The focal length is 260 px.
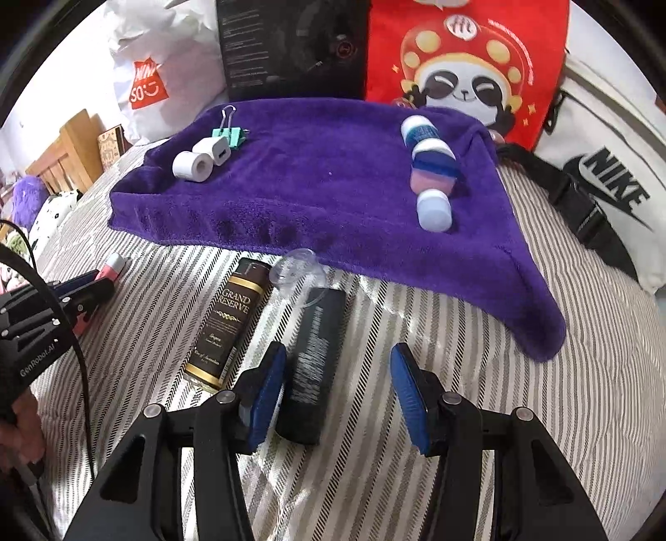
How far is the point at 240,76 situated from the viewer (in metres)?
0.26

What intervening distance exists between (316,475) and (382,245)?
0.378 ft

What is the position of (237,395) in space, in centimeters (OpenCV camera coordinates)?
(-3.4, 3.8, 7.6)

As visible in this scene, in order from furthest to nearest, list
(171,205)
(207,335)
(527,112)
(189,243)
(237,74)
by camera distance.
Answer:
1. (237,74)
2. (527,112)
3. (189,243)
4. (171,205)
5. (207,335)

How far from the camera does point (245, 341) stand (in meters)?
0.13

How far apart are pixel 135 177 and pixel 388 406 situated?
0.28 m

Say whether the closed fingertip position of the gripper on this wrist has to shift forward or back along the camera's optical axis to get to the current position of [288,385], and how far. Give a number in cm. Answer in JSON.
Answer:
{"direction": "back", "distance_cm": 2.1}

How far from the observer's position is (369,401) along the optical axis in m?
0.11

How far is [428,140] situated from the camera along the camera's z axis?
0.18 m

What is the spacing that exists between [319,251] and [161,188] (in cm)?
19.7

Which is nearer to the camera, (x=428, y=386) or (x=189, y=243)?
(x=428, y=386)

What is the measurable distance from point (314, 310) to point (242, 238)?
0.223ft

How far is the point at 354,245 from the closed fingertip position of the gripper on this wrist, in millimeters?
56

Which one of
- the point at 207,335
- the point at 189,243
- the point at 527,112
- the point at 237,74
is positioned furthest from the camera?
the point at 237,74

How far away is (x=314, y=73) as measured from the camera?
0.815 ft

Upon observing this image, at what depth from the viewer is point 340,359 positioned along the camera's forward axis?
0.405 ft

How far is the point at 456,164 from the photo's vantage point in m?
0.16

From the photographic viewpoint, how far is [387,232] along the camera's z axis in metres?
0.12

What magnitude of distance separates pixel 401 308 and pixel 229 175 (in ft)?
0.63

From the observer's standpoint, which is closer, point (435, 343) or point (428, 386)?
point (428, 386)

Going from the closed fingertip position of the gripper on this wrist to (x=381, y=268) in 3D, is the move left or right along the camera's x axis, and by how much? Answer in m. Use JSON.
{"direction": "right", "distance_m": 0.023}

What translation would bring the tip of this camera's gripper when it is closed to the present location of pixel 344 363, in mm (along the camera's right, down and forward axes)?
(2, 4, -7)

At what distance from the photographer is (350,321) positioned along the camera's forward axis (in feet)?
0.44

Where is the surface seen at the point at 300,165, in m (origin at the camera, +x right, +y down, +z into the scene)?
(-0.034, -0.105, 0.211)

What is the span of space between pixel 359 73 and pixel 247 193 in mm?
217

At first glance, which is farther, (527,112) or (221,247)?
(527,112)

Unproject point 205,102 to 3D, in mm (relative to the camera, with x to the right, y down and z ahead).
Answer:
(-207, -280, 285)
